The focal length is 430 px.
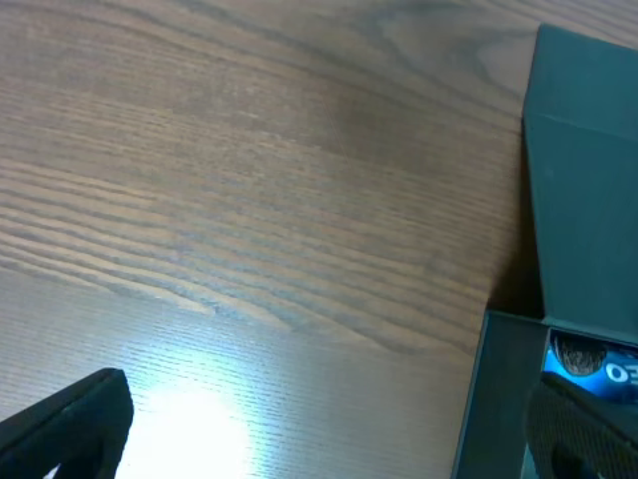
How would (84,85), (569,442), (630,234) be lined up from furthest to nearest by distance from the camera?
1. (84,85)
2. (630,234)
3. (569,442)

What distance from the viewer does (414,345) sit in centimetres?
33.7

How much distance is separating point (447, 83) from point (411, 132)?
0.168 feet

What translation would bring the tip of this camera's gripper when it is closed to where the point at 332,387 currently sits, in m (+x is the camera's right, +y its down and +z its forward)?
(0.010, 0.080, 0.236)

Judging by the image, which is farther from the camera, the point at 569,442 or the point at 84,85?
the point at 84,85

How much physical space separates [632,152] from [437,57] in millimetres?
179

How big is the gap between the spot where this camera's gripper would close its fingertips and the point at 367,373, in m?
0.251

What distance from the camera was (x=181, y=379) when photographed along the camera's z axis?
324mm

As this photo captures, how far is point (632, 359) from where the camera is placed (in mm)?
303

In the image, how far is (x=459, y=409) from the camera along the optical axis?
338mm

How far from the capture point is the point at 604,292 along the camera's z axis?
27.6cm

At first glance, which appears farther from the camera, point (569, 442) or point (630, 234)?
point (630, 234)

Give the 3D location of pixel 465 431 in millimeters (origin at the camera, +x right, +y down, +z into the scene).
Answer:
(116, 151, 336)

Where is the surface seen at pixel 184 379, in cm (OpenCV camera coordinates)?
(-10.1, 10.5, 32.4)

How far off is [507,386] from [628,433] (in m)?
0.257

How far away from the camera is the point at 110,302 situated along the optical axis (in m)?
0.322

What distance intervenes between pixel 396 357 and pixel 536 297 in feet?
0.407

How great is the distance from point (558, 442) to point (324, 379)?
10.31 inches

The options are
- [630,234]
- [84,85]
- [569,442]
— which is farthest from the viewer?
[84,85]

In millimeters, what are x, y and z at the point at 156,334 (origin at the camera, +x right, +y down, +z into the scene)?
(-122, 71, 324)

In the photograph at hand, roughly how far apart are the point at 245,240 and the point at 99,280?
0.367 ft

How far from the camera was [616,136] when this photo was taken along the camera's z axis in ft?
1.166

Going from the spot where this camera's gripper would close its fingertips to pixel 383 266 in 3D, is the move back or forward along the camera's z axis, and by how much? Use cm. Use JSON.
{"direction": "forward", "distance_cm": 24.3}

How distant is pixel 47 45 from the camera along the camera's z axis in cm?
32.8

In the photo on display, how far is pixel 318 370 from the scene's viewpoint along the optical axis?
331mm

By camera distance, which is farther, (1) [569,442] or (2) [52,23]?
(2) [52,23]

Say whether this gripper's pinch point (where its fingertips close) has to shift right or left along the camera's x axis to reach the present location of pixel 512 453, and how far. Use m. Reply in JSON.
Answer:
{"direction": "right", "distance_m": 0.126}
